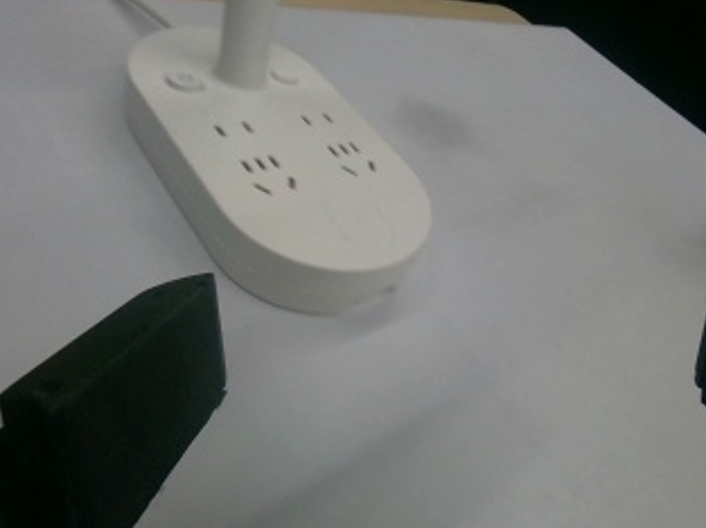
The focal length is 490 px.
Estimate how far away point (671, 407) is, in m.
0.249
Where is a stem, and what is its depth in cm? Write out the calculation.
Pixel: (244, 30)
Edges: (222, 31), (271, 38)
Apparent span = √((271 − 222)² + (38 − 31)²) = 49 px
Real span ≈ 2.2 cm
Distance from the camera = focal length × real span / apparent span = 490 × 2.2 / 49 = 22.0 cm
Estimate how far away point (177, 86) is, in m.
0.219
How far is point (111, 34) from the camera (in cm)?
27.9
